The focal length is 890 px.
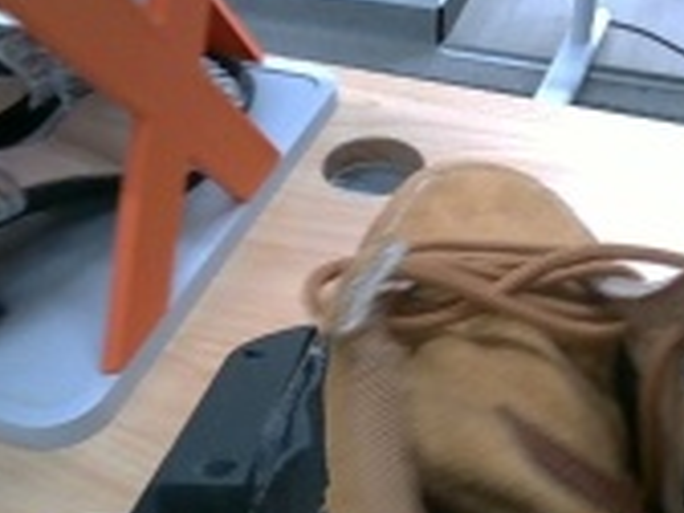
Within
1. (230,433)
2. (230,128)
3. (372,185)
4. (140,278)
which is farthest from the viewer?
(372,185)

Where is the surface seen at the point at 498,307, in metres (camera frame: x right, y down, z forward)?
(0.041, 0.014, 0.229)

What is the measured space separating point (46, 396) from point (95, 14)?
0.132 meters

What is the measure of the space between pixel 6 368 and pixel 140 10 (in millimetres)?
138

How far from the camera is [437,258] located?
24.4 cm

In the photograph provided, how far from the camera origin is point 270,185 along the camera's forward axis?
1.373ft

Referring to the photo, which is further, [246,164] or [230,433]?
[246,164]

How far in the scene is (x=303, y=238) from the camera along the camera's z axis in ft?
1.308

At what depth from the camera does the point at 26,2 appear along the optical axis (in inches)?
10.12

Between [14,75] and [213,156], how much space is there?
14.2cm

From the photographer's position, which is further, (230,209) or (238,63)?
(238,63)

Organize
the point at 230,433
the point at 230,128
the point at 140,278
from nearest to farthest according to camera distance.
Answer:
the point at 230,433
the point at 140,278
the point at 230,128

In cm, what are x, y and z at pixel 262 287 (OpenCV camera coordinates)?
(-3.2, 1.4, 37.5)

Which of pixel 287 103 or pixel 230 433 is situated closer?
pixel 230 433

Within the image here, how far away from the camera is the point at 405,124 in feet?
1.526

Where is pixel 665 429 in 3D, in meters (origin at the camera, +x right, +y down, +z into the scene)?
(0.075, 0.040, 0.195)

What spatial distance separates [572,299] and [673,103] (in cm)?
154.2

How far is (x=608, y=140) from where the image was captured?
44.6 centimetres

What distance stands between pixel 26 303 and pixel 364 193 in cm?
15.8

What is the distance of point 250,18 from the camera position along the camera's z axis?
192.3 cm

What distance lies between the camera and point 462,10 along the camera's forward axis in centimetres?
193.8

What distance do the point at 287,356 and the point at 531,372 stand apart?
132 mm

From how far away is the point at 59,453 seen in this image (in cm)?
31.5
